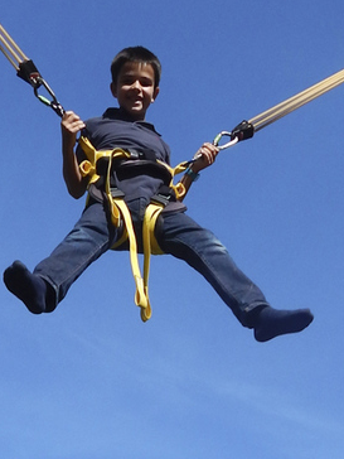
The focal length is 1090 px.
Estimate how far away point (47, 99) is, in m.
4.312
